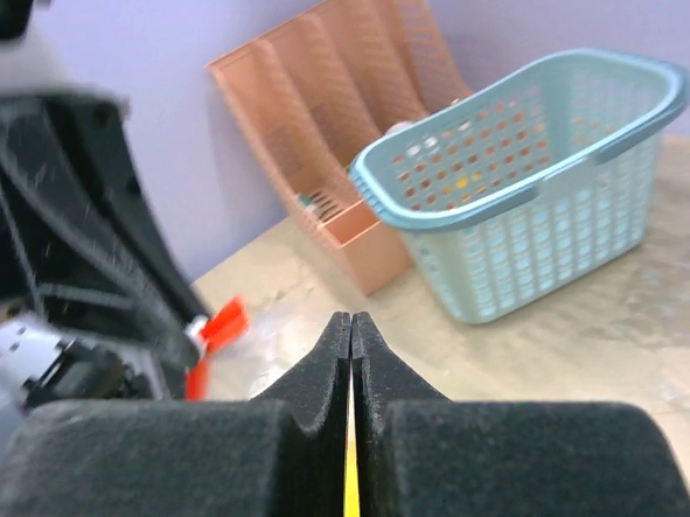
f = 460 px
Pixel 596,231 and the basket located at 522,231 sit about 9.0 centimetres from each other.
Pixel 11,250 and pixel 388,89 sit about 66.5 centimetres from each other.
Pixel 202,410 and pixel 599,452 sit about 2.9 centimetres from each other.
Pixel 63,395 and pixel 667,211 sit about 67.6 centimetres from each other.
